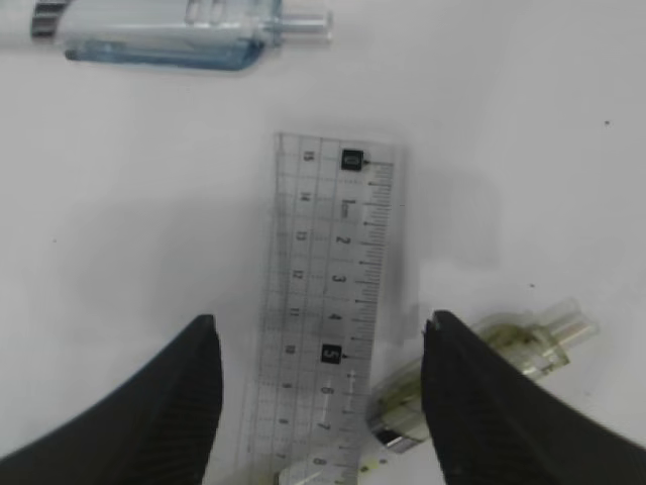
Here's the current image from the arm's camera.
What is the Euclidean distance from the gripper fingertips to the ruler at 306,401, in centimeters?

approximately 2.6 cm

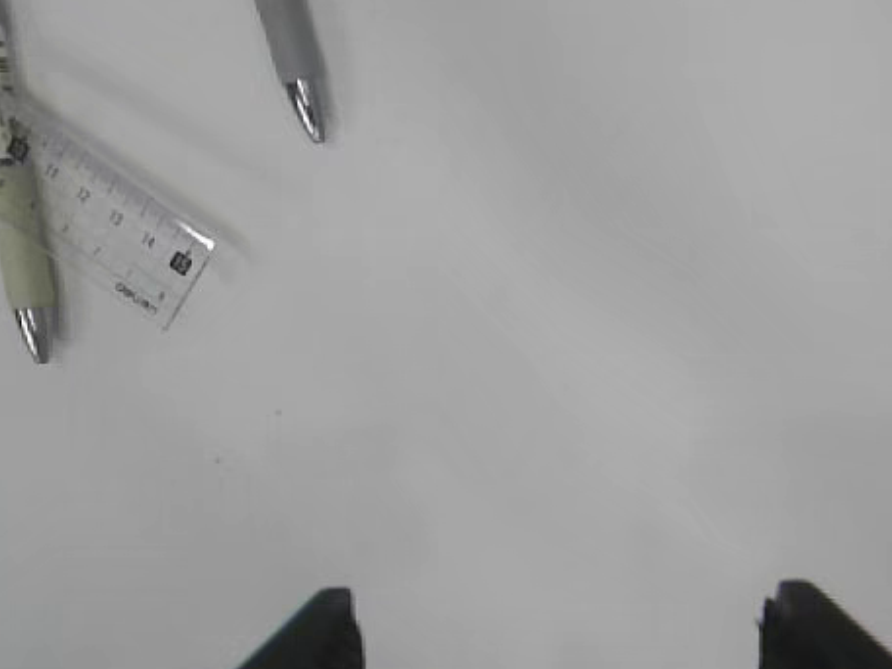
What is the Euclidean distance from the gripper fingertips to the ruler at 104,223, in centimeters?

approximately 19.3 cm

